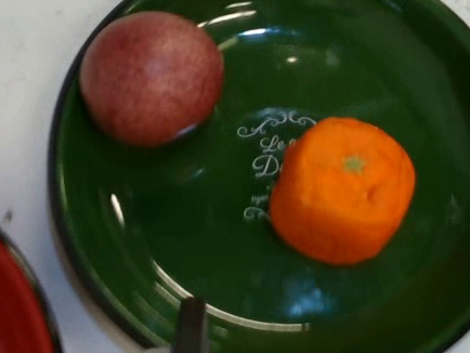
3D dist the orange at column 343, row 191 to the green plate at column 423, row 50 ... 114 millimeters
estimated depth of the green plate ... 349 millimeters
width across the orange ... 59 millimeters
camera range to the red fruit ... 286 millimeters
